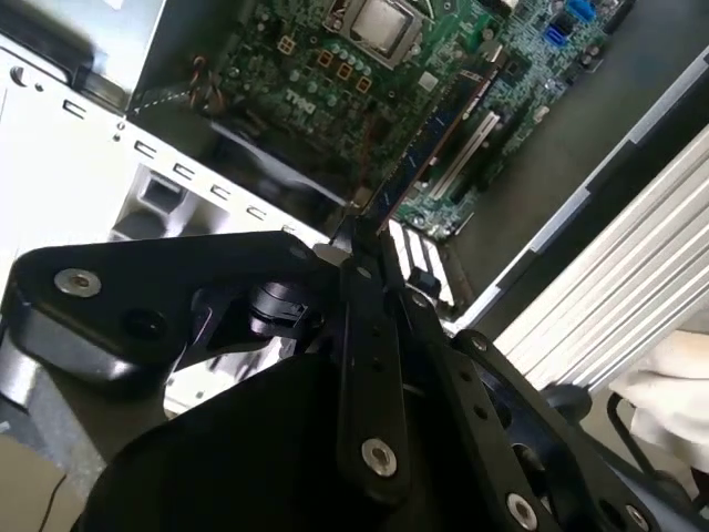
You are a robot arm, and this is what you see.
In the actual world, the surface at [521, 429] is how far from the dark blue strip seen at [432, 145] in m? Around 0.101 meters.
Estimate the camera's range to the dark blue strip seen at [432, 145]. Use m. Roughly 0.158 meters.
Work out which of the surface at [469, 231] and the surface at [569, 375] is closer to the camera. It's the surface at [469, 231].
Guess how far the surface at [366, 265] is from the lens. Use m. Close to 0.128 meters.
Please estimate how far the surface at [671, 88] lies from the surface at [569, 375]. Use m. Around 0.387 meters, point to point.
